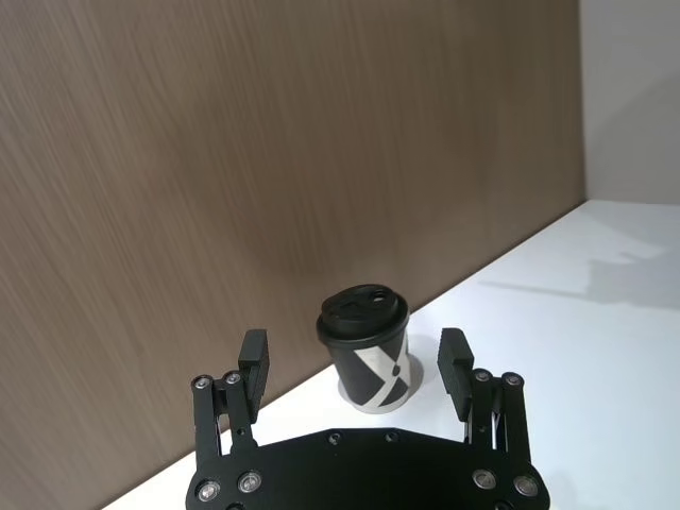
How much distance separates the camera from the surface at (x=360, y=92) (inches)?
17.9 inches
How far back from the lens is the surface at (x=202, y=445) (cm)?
14.2 centimetres
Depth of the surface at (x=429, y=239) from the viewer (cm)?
55.7 centimetres
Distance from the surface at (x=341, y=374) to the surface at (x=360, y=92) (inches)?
11.7 inches
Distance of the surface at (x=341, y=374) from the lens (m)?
0.395 metres
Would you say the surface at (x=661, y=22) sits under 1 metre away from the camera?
yes
